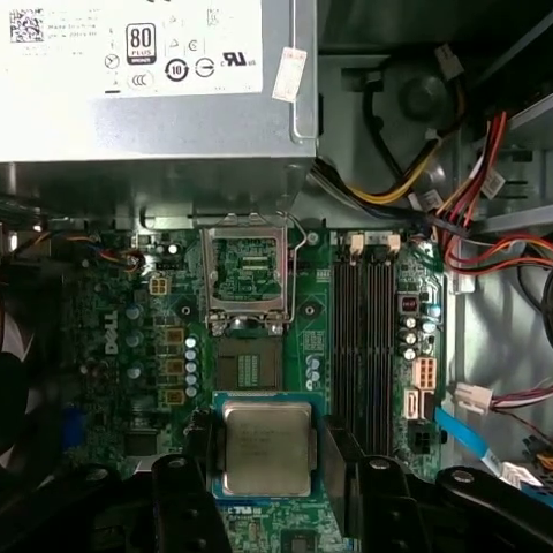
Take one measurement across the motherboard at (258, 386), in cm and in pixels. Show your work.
Real size ≈ 22.3 cm
Opposite edges: (78, 385), (444, 388)
Size in pixels = √((444 − 78)² + (388 − 385)²) = 366 px
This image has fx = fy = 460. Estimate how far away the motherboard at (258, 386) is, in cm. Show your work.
Depth = focal length × real size / size in pixels = 460 × 22.3 / 366 = 28.0 cm
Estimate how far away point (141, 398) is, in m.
0.28
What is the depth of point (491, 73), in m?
0.25
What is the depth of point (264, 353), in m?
0.28
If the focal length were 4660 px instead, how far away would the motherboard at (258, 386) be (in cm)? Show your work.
Depth = focal length × real size / size in pixels = 4660 × 22.3 / 366 = 283.9 cm
